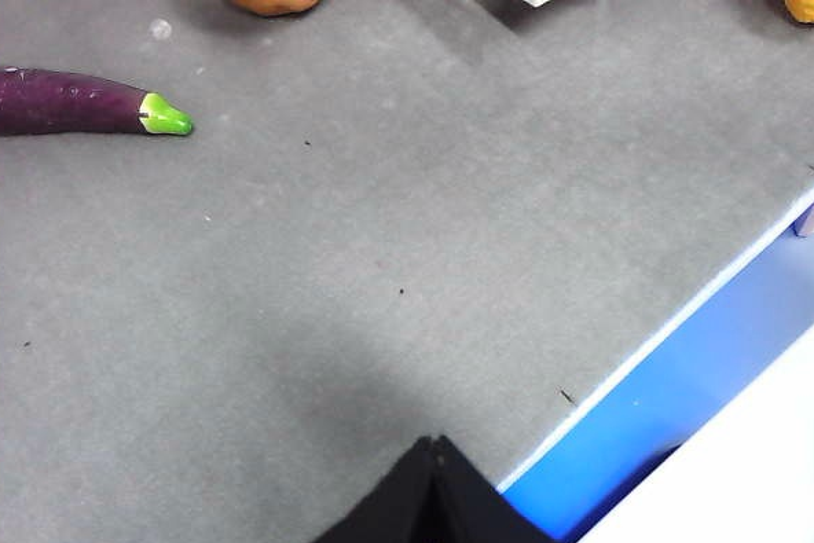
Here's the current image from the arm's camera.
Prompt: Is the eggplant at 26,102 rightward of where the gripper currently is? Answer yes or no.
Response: no

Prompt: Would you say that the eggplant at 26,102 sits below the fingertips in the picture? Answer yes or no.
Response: no

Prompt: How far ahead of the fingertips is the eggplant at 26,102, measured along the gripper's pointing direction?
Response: 33.9 cm

